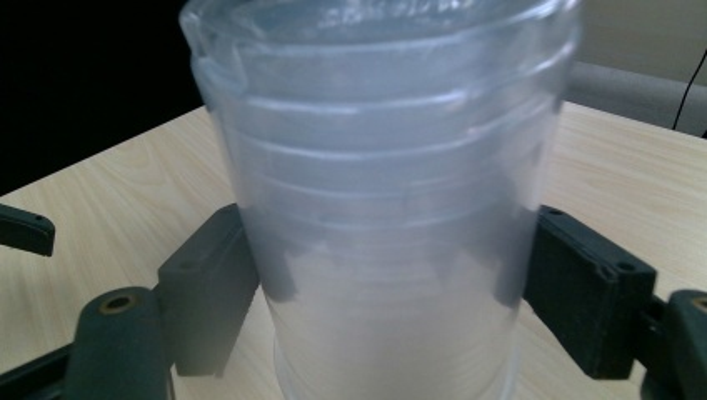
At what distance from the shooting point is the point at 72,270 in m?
0.272

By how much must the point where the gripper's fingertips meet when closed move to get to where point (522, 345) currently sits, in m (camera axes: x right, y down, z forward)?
(0.083, 0.073, 0.083)

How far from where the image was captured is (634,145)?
31.2 cm

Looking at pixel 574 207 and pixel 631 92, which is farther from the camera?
pixel 631 92

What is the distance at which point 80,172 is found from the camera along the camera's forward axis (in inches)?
14.57

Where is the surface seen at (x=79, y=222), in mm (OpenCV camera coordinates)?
(-238, 20, 312)

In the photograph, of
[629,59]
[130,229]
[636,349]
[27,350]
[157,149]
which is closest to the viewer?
[636,349]

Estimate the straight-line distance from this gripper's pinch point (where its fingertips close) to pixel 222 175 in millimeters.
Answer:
262

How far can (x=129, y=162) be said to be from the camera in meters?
0.376

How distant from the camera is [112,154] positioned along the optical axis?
1.287 ft

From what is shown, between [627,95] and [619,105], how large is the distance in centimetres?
5.0

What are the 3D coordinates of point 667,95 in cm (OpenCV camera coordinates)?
(113.0, -37.3, 129.2)

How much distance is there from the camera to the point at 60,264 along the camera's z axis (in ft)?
0.912

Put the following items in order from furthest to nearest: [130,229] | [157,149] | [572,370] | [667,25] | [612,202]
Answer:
1. [667,25]
2. [157,149]
3. [130,229]
4. [612,202]
5. [572,370]

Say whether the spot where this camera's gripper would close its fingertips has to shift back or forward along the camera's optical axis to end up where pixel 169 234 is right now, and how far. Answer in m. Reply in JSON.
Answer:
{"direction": "forward", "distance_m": 0.176}

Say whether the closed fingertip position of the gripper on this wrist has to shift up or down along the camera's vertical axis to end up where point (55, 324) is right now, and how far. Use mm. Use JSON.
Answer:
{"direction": "down", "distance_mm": 76}

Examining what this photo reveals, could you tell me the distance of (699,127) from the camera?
4.056 feet

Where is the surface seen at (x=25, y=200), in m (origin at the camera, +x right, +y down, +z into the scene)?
(-0.310, 0.001, 0.342)

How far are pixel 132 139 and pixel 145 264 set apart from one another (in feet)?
0.685

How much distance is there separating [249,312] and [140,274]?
9.6 cm

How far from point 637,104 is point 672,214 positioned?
1.476 m

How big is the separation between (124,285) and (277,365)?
13.6cm

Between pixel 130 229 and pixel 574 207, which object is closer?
pixel 574 207

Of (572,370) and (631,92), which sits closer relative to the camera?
(572,370)

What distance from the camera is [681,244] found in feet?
0.767

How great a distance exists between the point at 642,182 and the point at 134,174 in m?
0.450

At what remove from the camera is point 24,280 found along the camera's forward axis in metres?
0.270
